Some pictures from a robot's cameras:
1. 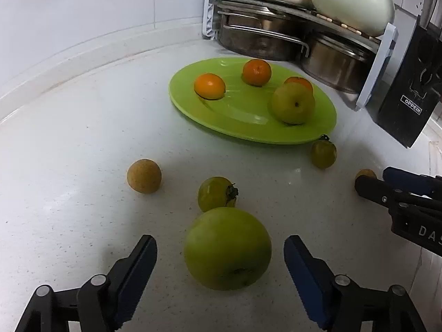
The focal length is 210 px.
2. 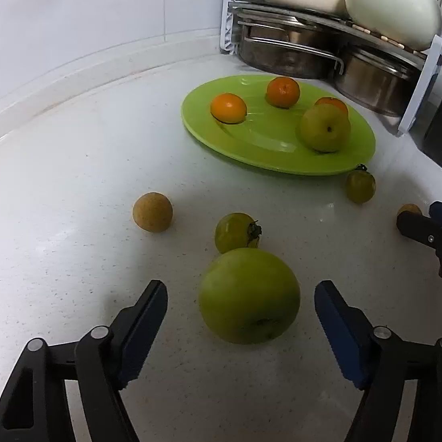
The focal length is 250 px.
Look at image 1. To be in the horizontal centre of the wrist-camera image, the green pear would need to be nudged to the left.
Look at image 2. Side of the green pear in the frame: right.
